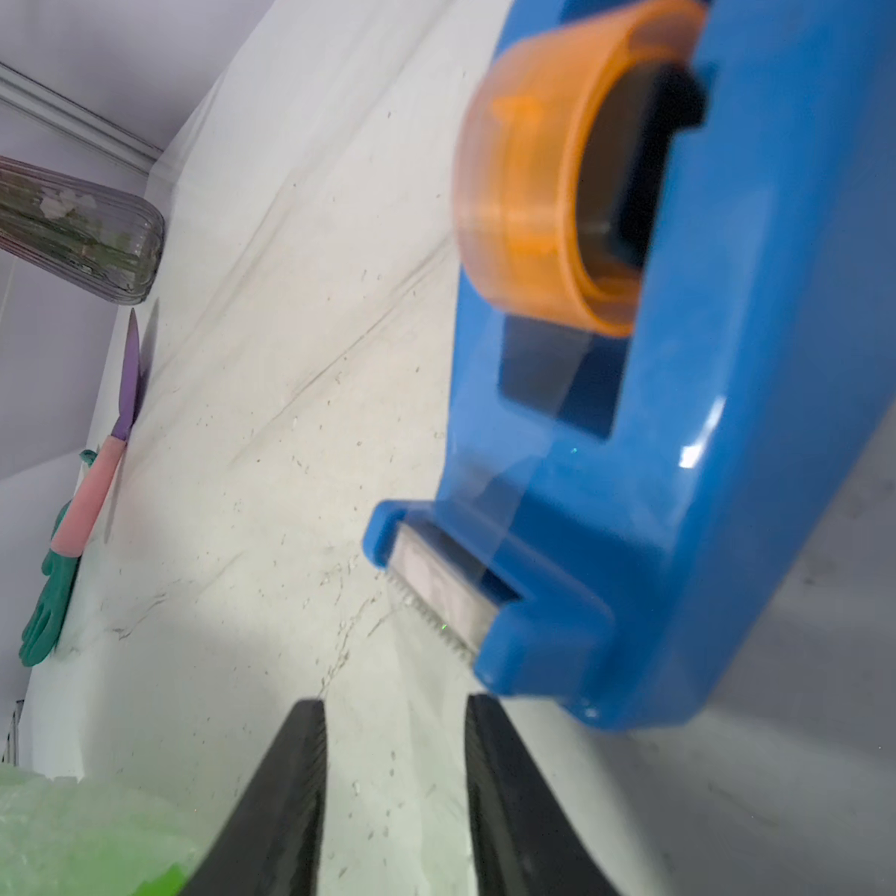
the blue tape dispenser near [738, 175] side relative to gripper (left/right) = Right
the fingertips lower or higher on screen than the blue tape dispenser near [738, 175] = Lower
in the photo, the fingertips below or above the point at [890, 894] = Above
